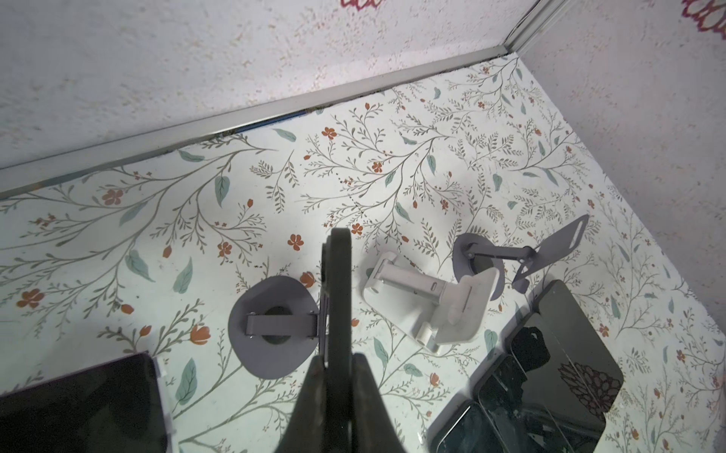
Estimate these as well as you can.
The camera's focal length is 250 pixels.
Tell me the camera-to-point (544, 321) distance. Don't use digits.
thirteen inches
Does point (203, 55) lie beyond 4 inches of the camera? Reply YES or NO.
YES
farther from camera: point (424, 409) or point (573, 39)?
point (573, 39)
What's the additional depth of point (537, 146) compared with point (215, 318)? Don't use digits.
nine inches
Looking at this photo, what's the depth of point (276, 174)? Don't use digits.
twelve inches
